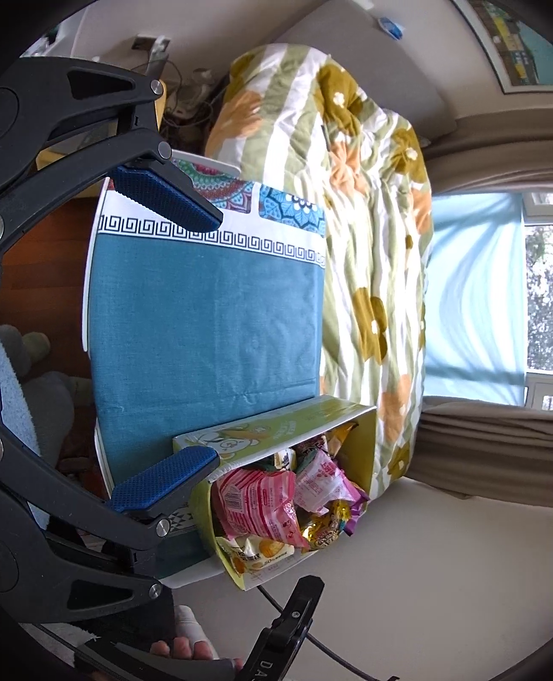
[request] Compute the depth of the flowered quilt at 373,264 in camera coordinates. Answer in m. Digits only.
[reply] 0.913
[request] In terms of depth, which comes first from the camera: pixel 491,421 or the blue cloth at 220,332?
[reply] blue cloth at 220,332
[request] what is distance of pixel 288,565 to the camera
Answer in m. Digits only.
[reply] 0.311
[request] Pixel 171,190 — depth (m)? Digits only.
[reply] 0.075
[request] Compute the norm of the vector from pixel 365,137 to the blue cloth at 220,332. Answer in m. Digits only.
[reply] 0.973
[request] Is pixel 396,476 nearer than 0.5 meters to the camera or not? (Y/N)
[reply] N
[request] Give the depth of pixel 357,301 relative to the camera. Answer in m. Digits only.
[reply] 0.837
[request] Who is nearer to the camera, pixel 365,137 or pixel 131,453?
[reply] pixel 131,453
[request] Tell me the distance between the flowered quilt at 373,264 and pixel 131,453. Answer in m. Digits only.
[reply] 0.924
